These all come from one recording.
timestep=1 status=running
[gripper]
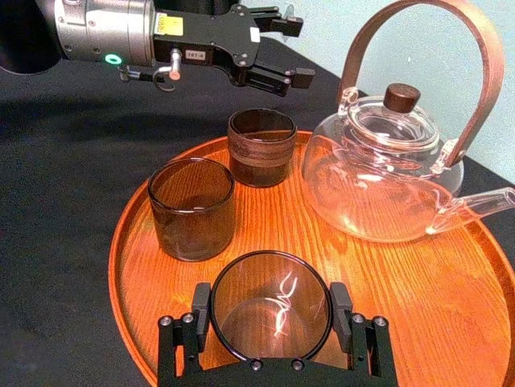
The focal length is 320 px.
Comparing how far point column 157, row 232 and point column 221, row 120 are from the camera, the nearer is point column 157, row 232.
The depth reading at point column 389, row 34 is 49.7 cm.
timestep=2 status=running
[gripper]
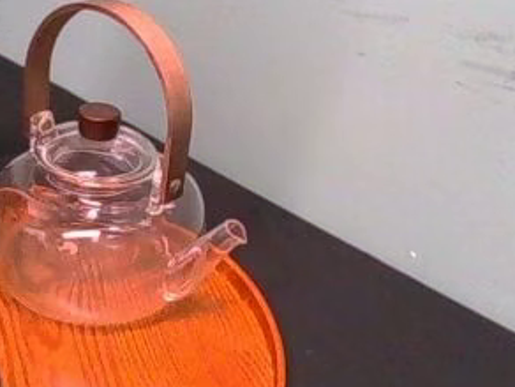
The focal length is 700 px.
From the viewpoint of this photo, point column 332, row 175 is 58.3 cm away.
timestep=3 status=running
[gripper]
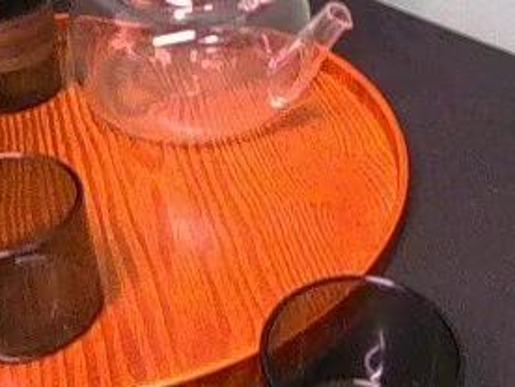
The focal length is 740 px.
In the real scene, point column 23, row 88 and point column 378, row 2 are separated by 28.5 cm, point to point.
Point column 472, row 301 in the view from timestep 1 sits 25.0 cm from the camera.
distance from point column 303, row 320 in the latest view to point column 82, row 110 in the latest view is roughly 24.9 cm
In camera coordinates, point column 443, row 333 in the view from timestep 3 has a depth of 24.7 cm.
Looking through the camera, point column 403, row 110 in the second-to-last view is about 52.9 cm away.
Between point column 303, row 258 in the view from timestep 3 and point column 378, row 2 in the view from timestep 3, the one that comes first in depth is point column 303, row 258 in the view from timestep 3.
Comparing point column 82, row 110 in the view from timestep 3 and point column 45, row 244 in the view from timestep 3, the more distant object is point column 82, row 110 in the view from timestep 3.
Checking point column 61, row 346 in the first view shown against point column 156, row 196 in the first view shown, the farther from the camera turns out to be point column 156, row 196 in the first view shown.
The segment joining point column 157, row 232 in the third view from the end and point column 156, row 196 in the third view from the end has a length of 2.9 cm.
